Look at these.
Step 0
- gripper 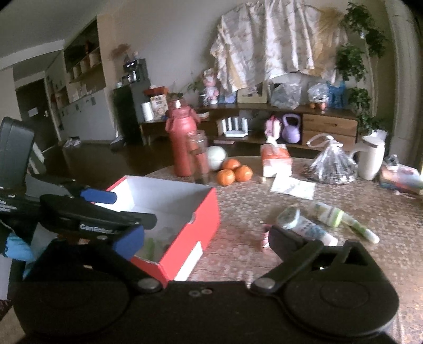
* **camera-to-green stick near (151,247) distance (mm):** 415
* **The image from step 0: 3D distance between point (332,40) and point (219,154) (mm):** 1622
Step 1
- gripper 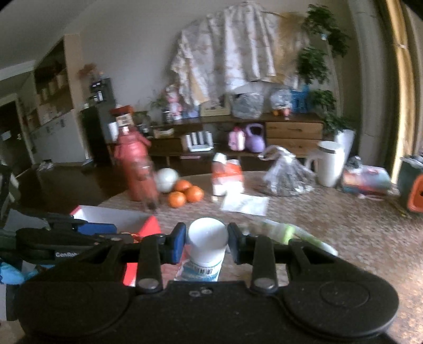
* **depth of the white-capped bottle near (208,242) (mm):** 128
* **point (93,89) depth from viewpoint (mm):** 2261
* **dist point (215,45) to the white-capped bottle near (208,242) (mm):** 1987
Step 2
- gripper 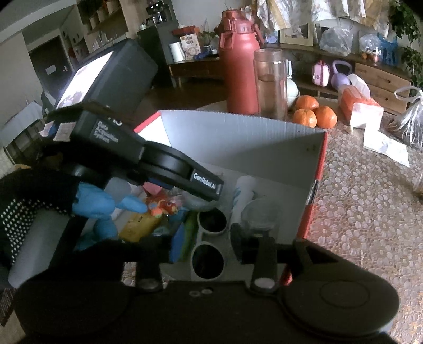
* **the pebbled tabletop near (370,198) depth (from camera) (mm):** 235
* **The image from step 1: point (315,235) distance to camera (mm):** 411
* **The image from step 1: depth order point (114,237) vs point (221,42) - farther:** point (221,42)
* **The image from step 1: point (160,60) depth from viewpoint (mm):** 1906
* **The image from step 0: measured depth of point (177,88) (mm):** 2315
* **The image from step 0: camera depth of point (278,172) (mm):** 601
